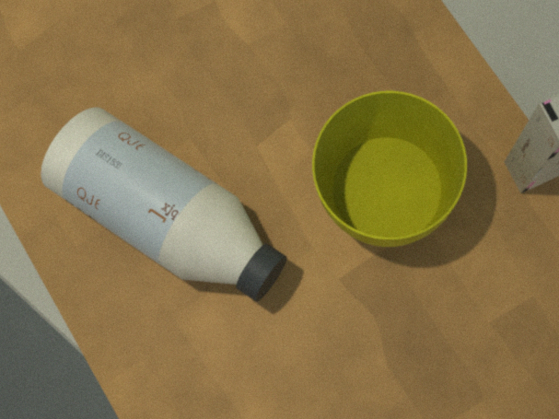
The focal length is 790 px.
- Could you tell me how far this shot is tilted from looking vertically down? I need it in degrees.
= 15
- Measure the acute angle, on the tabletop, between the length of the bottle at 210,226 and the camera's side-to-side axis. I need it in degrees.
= 35
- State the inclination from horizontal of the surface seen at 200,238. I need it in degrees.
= 29
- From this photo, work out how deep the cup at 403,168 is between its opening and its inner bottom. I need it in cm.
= 5.3
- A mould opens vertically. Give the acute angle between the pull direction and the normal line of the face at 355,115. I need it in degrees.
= 85
